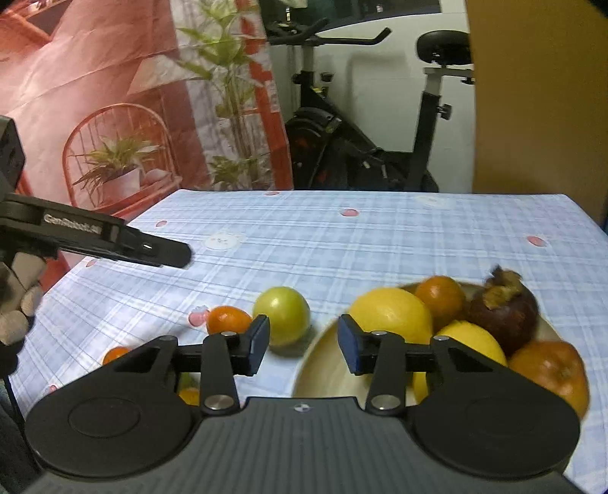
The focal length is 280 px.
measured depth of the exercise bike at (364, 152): 83.4 cm
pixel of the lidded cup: not in view
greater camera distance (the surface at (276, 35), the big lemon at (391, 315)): the surface at (276, 35)
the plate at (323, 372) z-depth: 18.1 cm
